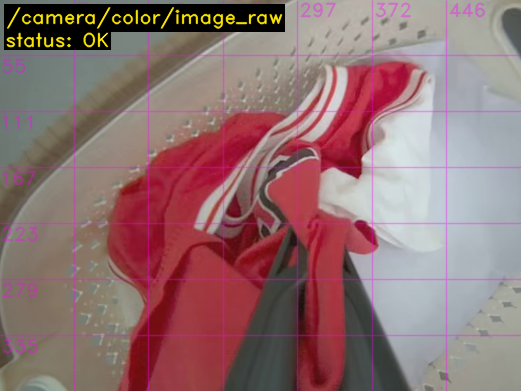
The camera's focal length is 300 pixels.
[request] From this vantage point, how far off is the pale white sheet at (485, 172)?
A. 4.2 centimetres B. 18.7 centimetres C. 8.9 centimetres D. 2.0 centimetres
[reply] B. 18.7 centimetres
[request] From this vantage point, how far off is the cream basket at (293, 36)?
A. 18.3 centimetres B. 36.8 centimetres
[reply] A. 18.3 centimetres
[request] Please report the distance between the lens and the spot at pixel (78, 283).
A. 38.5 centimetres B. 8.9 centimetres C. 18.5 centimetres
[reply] C. 18.5 centimetres
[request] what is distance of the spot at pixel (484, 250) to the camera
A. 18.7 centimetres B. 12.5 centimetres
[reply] A. 18.7 centimetres
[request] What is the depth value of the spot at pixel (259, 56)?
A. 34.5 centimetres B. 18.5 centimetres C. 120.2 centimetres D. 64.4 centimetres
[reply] B. 18.5 centimetres
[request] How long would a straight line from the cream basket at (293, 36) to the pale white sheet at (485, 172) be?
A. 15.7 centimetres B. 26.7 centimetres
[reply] A. 15.7 centimetres
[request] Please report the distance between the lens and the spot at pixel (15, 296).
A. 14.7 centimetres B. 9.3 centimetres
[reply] A. 14.7 centimetres
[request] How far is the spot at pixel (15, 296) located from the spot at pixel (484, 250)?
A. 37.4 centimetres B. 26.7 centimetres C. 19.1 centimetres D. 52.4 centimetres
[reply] B. 26.7 centimetres
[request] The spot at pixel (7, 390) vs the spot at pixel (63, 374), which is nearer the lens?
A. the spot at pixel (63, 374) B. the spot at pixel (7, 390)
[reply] B. the spot at pixel (7, 390)
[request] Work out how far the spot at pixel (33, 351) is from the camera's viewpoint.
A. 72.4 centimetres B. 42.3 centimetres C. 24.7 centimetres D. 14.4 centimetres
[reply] D. 14.4 centimetres
